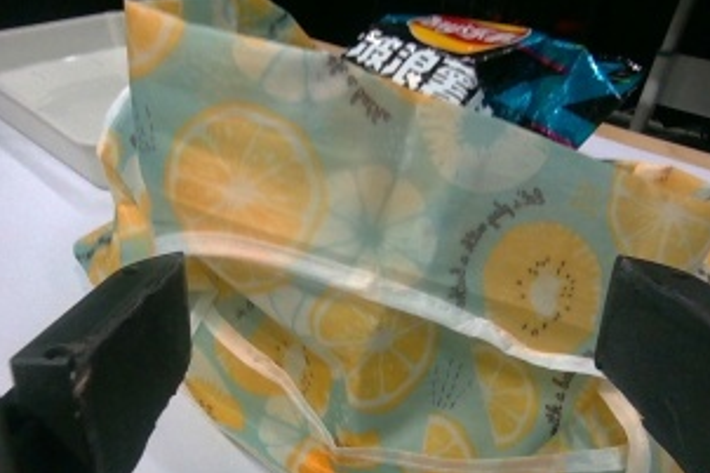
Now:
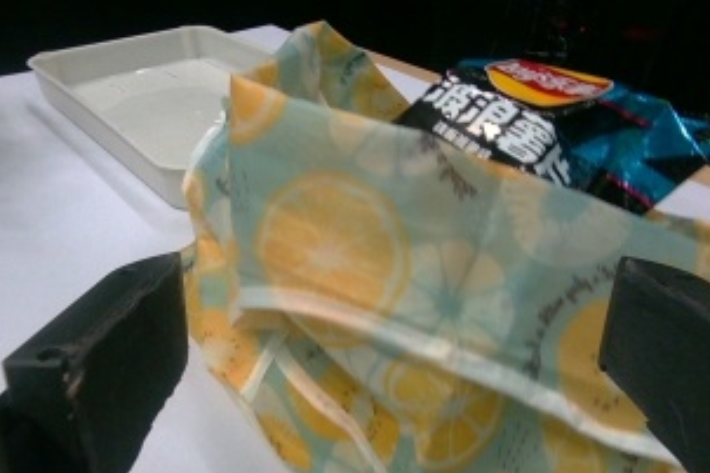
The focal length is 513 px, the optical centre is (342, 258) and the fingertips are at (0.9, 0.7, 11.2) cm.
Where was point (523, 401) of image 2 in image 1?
[450, 327]
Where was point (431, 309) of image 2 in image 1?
[351, 238]
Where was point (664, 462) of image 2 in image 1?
[591, 380]
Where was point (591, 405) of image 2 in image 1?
[519, 330]
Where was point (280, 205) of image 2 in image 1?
[188, 141]
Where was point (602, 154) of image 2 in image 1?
[524, 101]
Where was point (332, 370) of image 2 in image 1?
[262, 326]
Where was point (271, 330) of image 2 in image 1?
[199, 292]
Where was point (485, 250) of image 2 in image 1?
[403, 176]
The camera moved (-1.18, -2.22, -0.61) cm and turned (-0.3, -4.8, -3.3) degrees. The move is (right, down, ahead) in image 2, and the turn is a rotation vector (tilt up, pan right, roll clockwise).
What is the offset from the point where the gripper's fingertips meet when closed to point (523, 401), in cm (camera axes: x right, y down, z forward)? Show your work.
Same point in image 1: (450, 327)
Lens distortion: small
Corrected for the turn = (450, 327) rotated by (0.3, 4.8, 3.3) degrees = (491, 333)
Shift in y = 333 - 401 = -68 px
Pixels from centre = 333 - 258 = 75 px
Depth = (focal length * move down - pixels from centre * move ahead) / shift = (513 * (-2.22) - 75 * (-0.61)) / (-68) = (-1138.86 - (-45.75)) / (-68) = -1093.11 / (-68) = 16.1 cm
Right of the camera = (x - centre x) * depth / focal length = (523 - 342) * 16.1 / 513 = 5.7 cm
Down from the camera = (y - centre y) * depth / focal length = (401 - 258) * 16.1 / 513 = 4.5 cm
From the fingertips = (right, down, depth) - fingertips = (5.7, 4.5, 16.1) - (0.9, 0.7, 11.2) = (4.8, 3.8, 4.9) cm
Is that point where the fingertips would close? no
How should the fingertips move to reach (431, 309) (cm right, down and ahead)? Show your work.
Same point in image 1: (351, 238)
Lens distortion: small
Corrected for the turn = (351, 238) rotated by (0.3, 4.8, 3.3) degrees = (395, 237)
Shift in y = 237 - 309 = -72 px
Pixels from centre = 237 - 258 = -21 px
Depth = (focal length * move down - pixels from centre * move ahead) / shift = (513 * (-2.22) - (-21) * (-0.61)) / (-72) = (-1138.86 - 12.81) / (-72) = -1151.67 / (-72) = 16.0 cm
Right of the camera = (x - centre x) * depth / focal length = (431 - 342) * 16.0 / 513 = 2.8 cm
Down from the camera = (y - centre y) * depth / focal length = (309 - 258) * 16.0 / 513 = 1.6 cm
From the fingertips = (right, down, depth) - fingertips = (2.8, 1.6, 16.0) - (0.9, 0.7, 11.2) = (1.9, 0.9, 4.8) cm
Is that point where the fingertips would close? no
